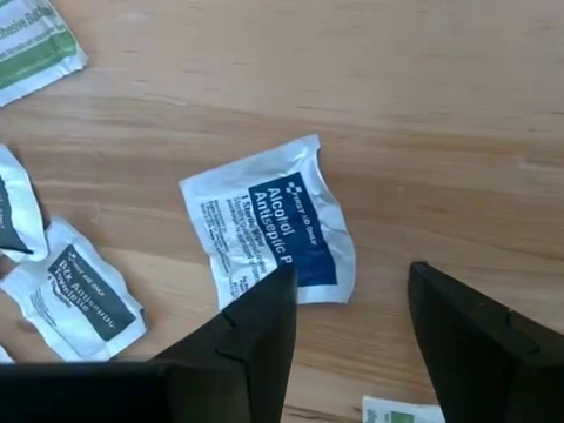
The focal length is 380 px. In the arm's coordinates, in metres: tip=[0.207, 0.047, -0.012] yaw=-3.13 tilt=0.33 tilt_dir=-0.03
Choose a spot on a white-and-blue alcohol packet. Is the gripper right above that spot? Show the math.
White-and-blue alcohol packet: pixel (274, 229)
Where the gripper would land: (358, 277)
Offset right in the picture: about -0.025 m
Offset up in the picture: about 0.012 m
Picture right, in the arm's axes = (cos(yaw), sin(yaw)) = (cos(-3.13), sin(-3.13)) = (-1.000, -0.012)
Picture up, in the arm's axes = (-sin(yaw), cos(yaw)) = (0.012, -1.000)
Move = offset right * picture right + offset up * picture up = -0.025 * (-1.000, -0.012) + 0.012 * (0.012, -1.000) = (0.025, -0.012) m
Goal = tip + move = (0.207, 0.047) + (0.025, -0.012) = (0.232, 0.035) m
Distance to move = sqrt(0.025^2 + (-0.012)^2) = 0.028 m
Lined up (within 0.02 m)? 0.028 >= 0.02, so no
